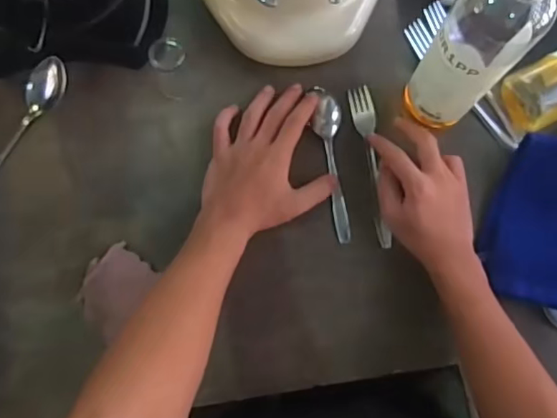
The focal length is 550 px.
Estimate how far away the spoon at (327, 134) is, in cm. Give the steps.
Edges: (326, 91), (339, 243)
Real size across the line of sight ≈ 16.0 cm
Apparent size = √((339 − 326)² + (243 − 91)²) = 153 px
Distance = focal length × real size / apparent size = 550 × 16.0 / 153 = 57.5 cm
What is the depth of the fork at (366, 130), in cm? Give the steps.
Edges: (356, 87), (392, 244)
Real size across the line of sight ≈ 16.7 cm
Apparent size = √((392 − 356)² + (244 − 87)²) = 161 px
Distance = focal length × real size / apparent size = 550 × 16.7 / 161 = 57.0 cm
